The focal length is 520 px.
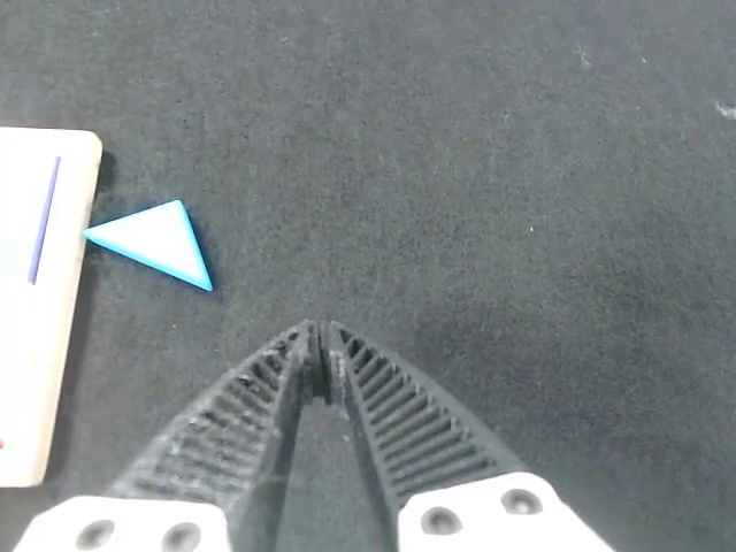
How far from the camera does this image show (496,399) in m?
0.18

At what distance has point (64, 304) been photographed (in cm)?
17.2

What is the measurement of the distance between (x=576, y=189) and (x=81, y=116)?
0.19 meters

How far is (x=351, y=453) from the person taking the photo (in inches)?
6.62

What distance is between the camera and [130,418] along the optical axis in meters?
0.17

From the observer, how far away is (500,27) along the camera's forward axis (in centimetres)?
22.8

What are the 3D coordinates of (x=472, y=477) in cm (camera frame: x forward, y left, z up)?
(8.7, -1.8, -3.5)

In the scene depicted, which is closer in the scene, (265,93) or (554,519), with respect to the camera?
(554,519)

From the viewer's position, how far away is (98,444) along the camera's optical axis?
0.17 meters

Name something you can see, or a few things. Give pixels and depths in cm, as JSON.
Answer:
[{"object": "light blue triangle", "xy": [156, 242], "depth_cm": 18.0}]

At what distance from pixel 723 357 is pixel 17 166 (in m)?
0.26

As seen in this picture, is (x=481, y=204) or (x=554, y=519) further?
(x=481, y=204)

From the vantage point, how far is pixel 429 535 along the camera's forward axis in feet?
0.24

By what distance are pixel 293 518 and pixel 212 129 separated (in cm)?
14.2

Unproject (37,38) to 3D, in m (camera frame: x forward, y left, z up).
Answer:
(0.211, 0.131, 0.093)

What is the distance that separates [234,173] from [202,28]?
6.9 cm

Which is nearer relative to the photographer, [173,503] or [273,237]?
[173,503]

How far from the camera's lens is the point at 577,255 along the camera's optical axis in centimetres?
19.6
